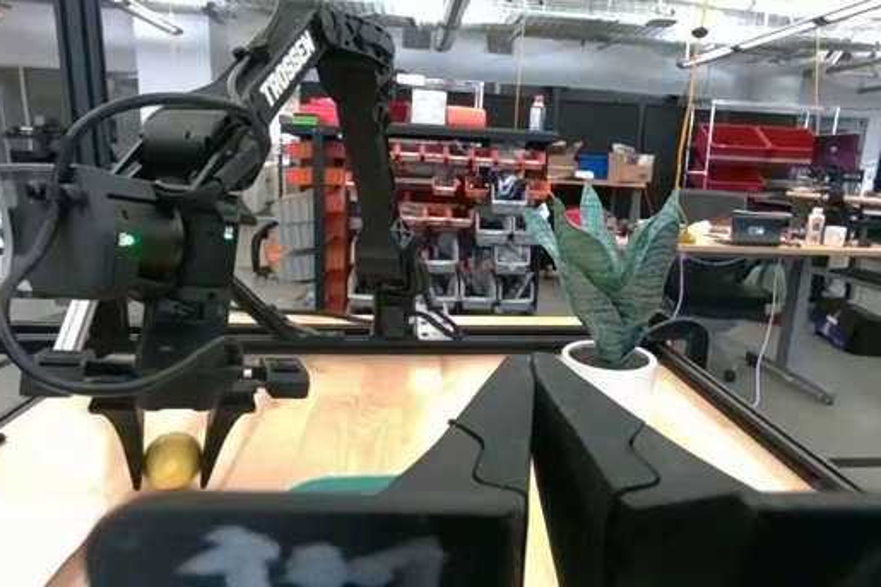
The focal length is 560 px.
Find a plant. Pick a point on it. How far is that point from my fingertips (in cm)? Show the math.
Where the fingertips would meet: pixel (526, 375), depth ≈ 10.9 cm
Plant: pixel (613, 279), depth ≈ 49.6 cm
Ahead = object depth − fingertip depth = 49.6 − 10.9 = 38.7 cm
Right of the fingertips ≈ 11.5 cm
Down from the fingertips ≈ -2.0 cm
Straight-line distance = √(ahead² + right² + down²) = √(38.7² + 11.5² + (-2.0)²) = 40.4 cm
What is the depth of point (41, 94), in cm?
435.9
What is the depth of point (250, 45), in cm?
46.4
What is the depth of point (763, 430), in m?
0.538
